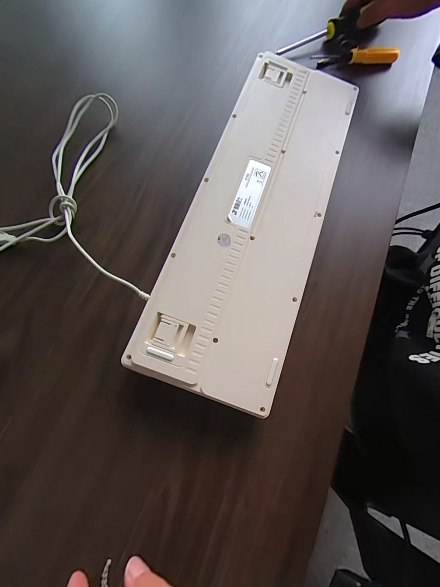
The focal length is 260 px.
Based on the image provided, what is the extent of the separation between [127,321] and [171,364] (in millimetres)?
74

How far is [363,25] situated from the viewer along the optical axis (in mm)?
381

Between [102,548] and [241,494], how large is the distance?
0.12 meters

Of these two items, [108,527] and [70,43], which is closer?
[108,527]

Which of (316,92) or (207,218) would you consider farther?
(316,92)

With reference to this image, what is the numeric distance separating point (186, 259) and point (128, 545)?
250 mm

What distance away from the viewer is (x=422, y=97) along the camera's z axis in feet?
1.21

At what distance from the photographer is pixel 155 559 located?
21.1cm

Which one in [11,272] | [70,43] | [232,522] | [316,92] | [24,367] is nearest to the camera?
[232,522]

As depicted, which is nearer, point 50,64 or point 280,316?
point 280,316

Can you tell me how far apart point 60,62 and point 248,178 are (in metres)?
0.65

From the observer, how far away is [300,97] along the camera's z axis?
0.32m

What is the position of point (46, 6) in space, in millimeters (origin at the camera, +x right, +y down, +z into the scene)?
(-318, -525, 478)

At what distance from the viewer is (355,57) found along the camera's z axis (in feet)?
1.23

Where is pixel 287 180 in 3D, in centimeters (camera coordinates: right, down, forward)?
(7.4, -12.5, 28.8)

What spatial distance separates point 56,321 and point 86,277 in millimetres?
53

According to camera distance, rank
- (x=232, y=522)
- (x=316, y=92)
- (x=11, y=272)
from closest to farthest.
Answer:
(x=232, y=522), (x=11, y=272), (x=316, y=92)

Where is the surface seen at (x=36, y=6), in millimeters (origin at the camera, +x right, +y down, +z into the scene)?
(-340, -532, 485)

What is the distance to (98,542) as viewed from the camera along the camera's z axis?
22.2 centimetres

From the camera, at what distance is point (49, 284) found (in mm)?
276

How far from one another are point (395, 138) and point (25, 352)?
519mm

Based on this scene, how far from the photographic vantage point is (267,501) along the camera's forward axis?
23.0 cm

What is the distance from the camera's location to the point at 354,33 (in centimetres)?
38.7
